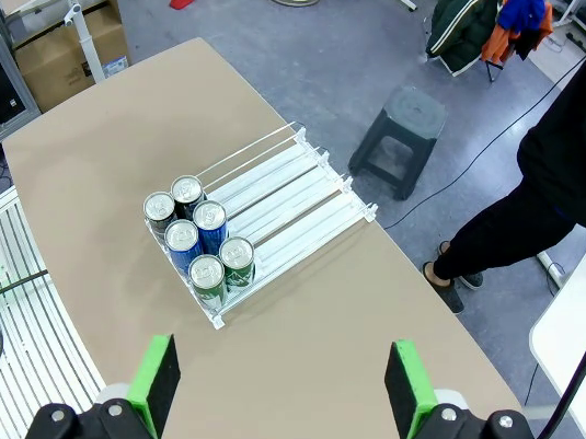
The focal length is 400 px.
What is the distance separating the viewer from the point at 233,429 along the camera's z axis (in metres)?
0.581

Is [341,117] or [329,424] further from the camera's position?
[341,117]

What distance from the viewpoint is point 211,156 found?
0.808 metres

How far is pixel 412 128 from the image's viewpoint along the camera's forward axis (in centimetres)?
153.4

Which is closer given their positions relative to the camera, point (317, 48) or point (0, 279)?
point (0, 279)

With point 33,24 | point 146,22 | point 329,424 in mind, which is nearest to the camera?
point 329,424

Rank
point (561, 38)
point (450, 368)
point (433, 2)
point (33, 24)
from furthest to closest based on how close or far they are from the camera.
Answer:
point (561, 38), point (433, 2), point (33, 24), point (450, 368)

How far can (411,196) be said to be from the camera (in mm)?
1898

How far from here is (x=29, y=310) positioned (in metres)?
0.740

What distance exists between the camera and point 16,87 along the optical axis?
1472mm

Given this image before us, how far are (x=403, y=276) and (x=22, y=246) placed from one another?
2.868ft

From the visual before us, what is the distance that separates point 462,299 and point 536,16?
160.1 cm

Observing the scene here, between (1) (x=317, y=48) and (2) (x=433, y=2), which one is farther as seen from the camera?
(2) (x=433, y=2)

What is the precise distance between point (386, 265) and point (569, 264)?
1797 millimetres

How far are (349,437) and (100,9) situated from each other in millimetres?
2223

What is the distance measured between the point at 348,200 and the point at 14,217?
0.823 metres

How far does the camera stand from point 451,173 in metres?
1.999

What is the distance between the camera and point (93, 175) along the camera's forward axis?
2.496 ft

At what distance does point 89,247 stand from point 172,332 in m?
0.238

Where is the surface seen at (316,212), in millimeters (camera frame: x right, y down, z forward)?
(45, -13, 769)

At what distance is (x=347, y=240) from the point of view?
752mm

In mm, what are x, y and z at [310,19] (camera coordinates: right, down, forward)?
(127, -1333, 2395)

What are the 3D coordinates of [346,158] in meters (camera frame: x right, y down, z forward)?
(0.270, -0.308, 1.955)
